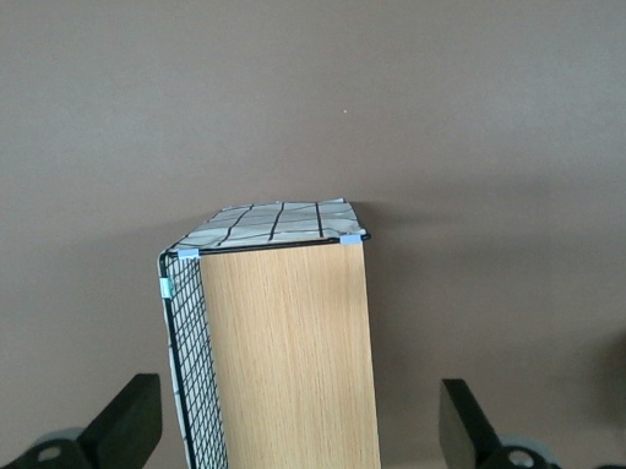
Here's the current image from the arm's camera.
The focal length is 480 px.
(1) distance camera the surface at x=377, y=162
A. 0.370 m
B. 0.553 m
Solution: B
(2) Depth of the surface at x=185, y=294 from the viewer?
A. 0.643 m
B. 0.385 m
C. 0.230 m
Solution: B
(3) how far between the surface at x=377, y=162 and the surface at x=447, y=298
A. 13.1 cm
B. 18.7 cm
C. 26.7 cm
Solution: B
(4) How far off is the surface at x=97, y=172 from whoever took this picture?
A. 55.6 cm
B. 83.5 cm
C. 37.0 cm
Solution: A
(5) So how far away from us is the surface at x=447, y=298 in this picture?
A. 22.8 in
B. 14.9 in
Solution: A
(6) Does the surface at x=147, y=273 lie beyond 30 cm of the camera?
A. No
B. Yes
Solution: B
